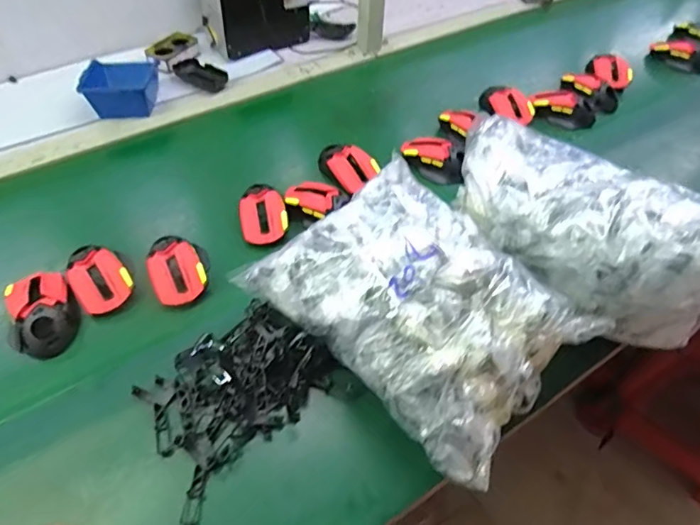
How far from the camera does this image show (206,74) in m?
0.917

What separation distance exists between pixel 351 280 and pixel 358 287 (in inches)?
0.45

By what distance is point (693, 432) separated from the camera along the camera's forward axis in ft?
4.104

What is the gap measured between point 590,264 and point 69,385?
0.572 meters

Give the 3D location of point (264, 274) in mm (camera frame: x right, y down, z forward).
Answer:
(-94, 14, 544)

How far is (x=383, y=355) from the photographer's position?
0.475 metres

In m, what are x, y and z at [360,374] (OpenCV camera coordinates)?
(0.010, 0.113, 0.500)

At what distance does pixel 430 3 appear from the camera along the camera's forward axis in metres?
1.135

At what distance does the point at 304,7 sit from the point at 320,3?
0.148 meters

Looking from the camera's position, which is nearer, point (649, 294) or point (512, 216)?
point (649, 294)

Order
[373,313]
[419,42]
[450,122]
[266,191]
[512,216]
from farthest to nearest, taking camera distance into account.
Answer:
[419,42]
[450,122]
[266,191]
[512,216]
[373,313]

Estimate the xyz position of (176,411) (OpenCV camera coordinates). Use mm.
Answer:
(-184, 158, 528)

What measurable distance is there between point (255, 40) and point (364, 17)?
0.211 meters

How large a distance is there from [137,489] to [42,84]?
2.648 ft

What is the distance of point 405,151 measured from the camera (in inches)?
30.87

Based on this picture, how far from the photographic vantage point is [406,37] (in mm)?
1027

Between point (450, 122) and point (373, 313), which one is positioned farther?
point (450, 122)

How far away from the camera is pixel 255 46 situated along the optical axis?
3.103 feet

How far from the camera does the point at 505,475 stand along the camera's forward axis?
1.161 m

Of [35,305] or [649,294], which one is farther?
[35,305]

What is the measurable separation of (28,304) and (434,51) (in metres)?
0.860

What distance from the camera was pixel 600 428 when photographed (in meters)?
1.123

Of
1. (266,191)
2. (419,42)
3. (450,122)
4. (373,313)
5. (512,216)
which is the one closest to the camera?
(373,313)
